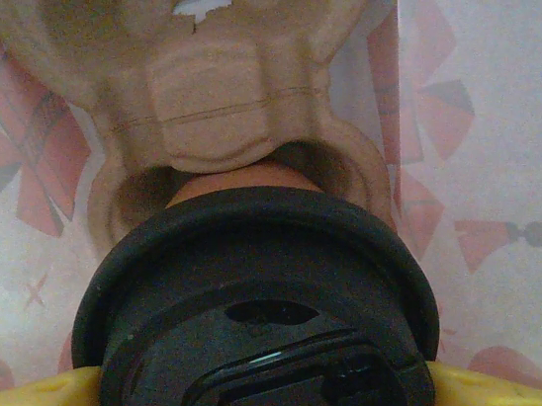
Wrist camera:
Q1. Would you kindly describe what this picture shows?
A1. A cup with a black plastic lid is seen from above beside a brown molded cardboard carrier, on a pale surface with a red pattern, with yellow gripper fingertips at the lower edges.

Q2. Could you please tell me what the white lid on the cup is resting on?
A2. The lid is actually black, and it sits on top of a brownish cup.

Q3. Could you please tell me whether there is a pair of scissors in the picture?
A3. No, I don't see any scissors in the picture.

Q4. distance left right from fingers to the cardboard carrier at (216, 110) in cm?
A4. Left 1.2 centimeters

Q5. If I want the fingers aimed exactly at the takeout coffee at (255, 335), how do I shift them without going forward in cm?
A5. Left 0.1 centimeters / up 2.4 centimeters

